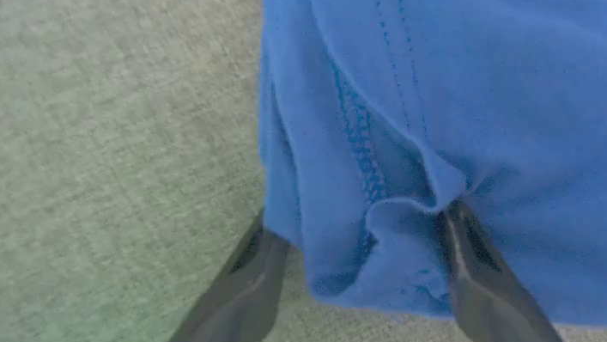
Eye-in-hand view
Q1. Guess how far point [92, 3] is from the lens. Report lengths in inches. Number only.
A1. 3.7

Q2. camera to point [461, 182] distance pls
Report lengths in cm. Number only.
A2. 9.5

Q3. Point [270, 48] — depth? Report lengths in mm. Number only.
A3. 95

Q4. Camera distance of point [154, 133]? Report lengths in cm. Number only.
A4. 9.5

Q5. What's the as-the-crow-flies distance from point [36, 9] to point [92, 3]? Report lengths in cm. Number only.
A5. 1.1

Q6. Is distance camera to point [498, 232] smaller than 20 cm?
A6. Yes

